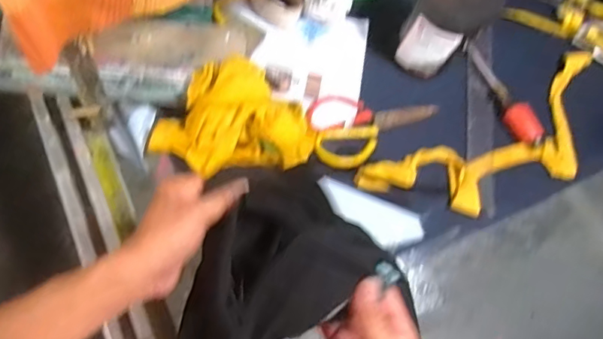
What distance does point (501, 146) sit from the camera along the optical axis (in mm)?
794

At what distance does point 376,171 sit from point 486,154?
0.169 metres

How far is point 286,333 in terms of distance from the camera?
0.452 m

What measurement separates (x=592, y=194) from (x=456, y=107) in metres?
0.217

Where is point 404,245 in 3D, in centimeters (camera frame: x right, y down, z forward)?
(13.3, 9.9, 72.2)

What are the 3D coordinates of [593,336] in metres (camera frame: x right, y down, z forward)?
(0.362, 0.207, 0.724)

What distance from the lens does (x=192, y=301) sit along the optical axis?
0.477 metres

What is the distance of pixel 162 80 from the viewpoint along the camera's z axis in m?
0.692

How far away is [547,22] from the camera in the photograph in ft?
2.869

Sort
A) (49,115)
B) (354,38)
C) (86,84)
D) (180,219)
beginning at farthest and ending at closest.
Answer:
1. (354,38)
2. (49,115)
3. (86,84)
4. (180,219)

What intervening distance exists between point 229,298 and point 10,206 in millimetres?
1243

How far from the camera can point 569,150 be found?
79.9 cm

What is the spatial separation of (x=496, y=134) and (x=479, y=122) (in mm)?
29

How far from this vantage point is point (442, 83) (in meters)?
0.828

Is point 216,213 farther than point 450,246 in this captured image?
No

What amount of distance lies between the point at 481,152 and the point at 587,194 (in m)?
0.155

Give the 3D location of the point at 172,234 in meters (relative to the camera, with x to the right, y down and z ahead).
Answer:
(-0.112, 0.055, 0.436)

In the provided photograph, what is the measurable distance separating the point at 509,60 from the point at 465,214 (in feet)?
1.047

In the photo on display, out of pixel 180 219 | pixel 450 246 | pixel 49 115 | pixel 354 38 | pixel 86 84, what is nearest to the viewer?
pixel 180 219

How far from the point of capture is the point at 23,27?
1.343ft

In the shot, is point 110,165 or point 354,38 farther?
point 354,38

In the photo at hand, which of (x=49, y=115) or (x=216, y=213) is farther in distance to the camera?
(x=49, y=115)

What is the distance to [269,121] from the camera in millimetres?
654
